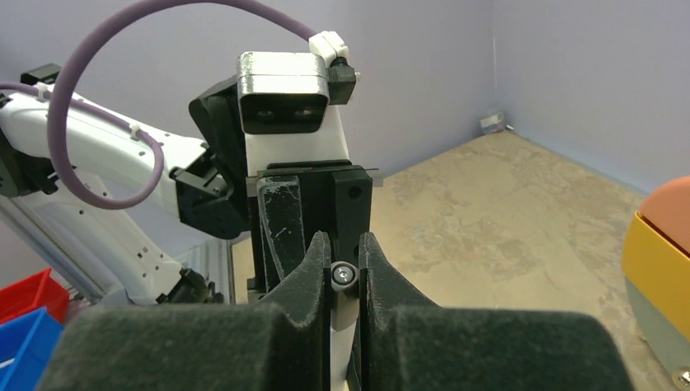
Can you tell if the surface at column 464, row 188 is more than 480 mm away from the camera? (yes/no)
Yes.
If I'm looking through this camera, how far away is the surface at column 166, row 113, in mm? Number only.
678
Measure the straight-line distance from the surface at column 650, row 176 to the surface at column 464, row 188. Answer in mm. Number only.
302
is the surface at column 589, row 121 more distant from the lens than the surface at column 617, row 294
(yes/no)
Yes.
Let me know the depth of the surface at column 650, row 176. Answer in mm. Number only.
570
From the surface at column 166, row 113, how far is the surface at column 589, row 121, in mm? Number only.
791
Based on this photo, what's the distance between the surface at column 670, row 364 and the surface at column 621, row 228, in mm? Number only.
249
